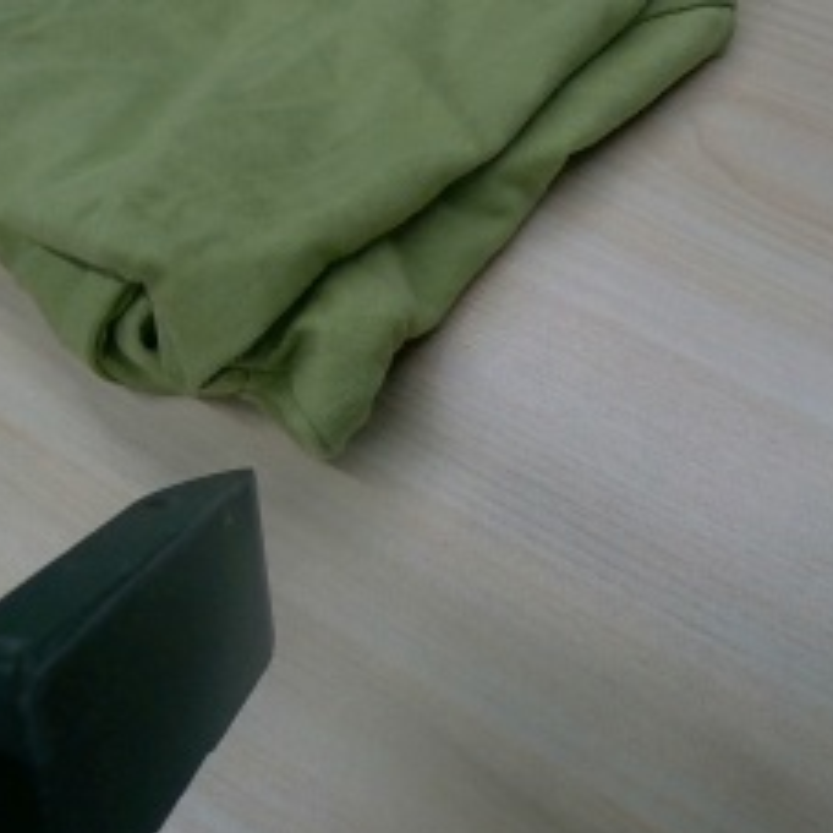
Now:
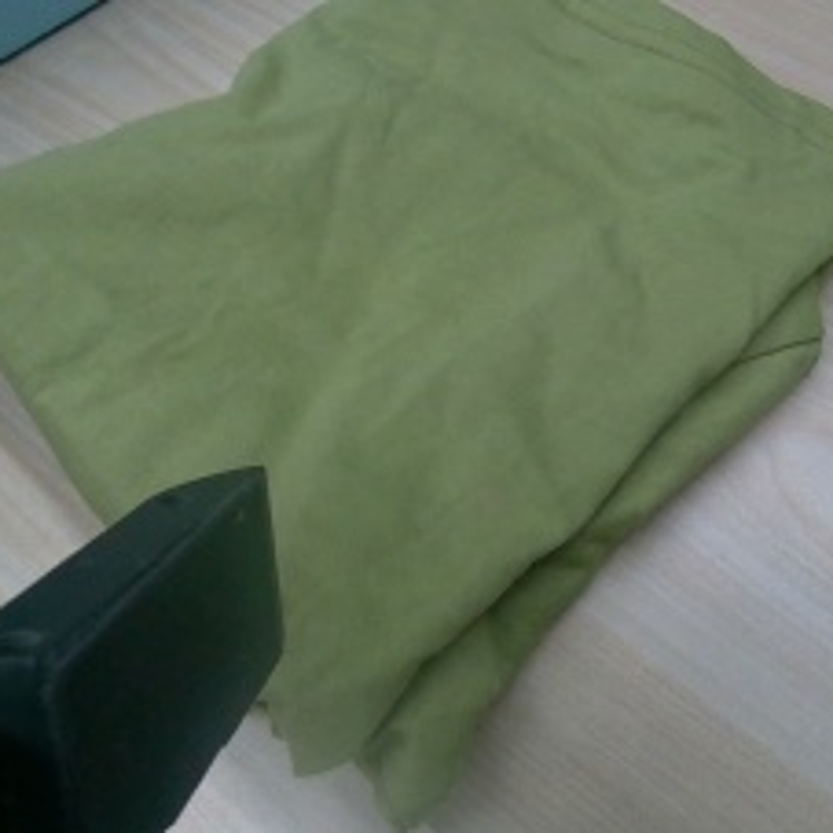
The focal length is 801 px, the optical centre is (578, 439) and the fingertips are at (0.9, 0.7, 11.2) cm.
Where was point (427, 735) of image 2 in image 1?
[340, 333]
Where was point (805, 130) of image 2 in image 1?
out of view
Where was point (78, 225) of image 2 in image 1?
out of view
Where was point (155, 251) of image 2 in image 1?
out of view
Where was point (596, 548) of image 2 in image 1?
[516, 196]
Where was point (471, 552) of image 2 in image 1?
[375, 166]
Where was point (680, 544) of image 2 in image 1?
[609, 207]
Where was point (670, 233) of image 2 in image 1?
out of view
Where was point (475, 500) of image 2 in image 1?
[375, 132]
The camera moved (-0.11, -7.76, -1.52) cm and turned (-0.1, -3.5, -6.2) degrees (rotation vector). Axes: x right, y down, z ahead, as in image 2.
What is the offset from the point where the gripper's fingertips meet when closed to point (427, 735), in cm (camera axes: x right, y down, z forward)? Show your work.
Match in image 1: (340, 333)
Lens distortion: small
With the camera's turn undone = (340, 333) rotated by (0.1, 3.5, 6.2) degrees = (405, 311)
Disparity in y = 311 − 735 = -424 px
Pixels from centre = 311 − 439 = -128 px
Depth = (focal length × move down − pixels from centre × move ahead) / disparity = (801 × (-7.76) − (-128) × (-1.52)) / (-424) = (-6215.76 − 194.56) / (-424) = -6410.32 / (-424) = 15.1 cm
Right of the camera = (x − centre x) × depth / focal length = (427 − 578) × 15.1 / 801 = -2.8 cm
Down from the camera = (y − centre y) × depth / focal length = (735 − 439) × 15.1 / 801 = 5.6 cm
Offset = (right, down, depth) − fingertips = (-2.8, 5.6, 15.1) − (0.9, 0.7, 11.2) = (-3.7, 4.9, 3.9) cm
Would closing now pinch that exact spot? no
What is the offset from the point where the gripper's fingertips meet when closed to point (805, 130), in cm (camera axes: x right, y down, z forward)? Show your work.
Match in image 1: out of view, so can't triangulate
Estimated depth ≈ 24.3 cm
Right of the camera = (x − centre x) × depth / focal length = (805 − 578) × 24.3 / 801 = 6.9 cm
Down from the camera = (y − centre y) × depth / focal length = (130 − 439) × 24.3 / 801 = -9.4 cm
Offset = (right, down, depth) − fingertips = (6.9, -9.4, 24.3) − (0.9, 0.7, 11.2) = (6.0, -10.1, 13.1) cm
Would closing now pinch that exact spot? no
